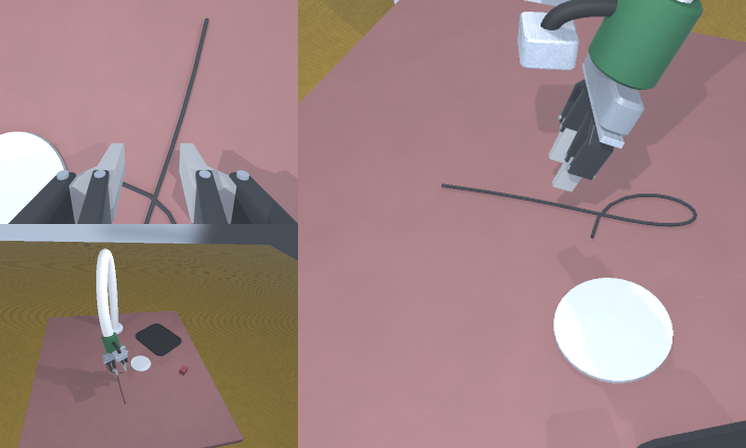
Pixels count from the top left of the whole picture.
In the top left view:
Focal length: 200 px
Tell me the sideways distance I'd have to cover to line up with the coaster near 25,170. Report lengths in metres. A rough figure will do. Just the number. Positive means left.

0.11

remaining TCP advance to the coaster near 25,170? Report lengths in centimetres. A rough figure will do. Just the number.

5

